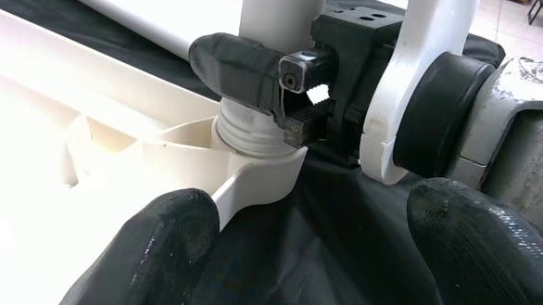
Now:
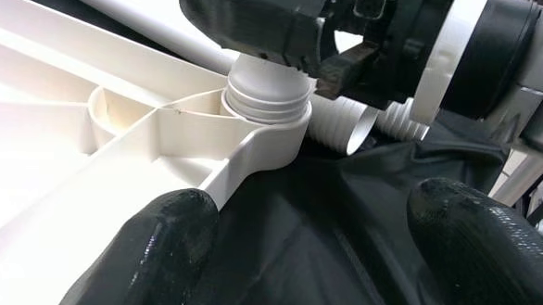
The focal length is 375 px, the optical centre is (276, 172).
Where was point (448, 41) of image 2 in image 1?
moved
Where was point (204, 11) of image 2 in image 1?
moved
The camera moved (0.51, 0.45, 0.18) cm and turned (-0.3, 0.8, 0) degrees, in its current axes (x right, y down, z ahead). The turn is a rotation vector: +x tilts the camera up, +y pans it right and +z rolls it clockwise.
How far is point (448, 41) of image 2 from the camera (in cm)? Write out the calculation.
Match in image 1: it moved, so can't triangulate
Depth by eye ~ 11.8 cm
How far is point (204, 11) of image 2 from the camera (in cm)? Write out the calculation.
Match in image 1: it moved, so can't triangulate
Depth by eye ~ 14.0 cm
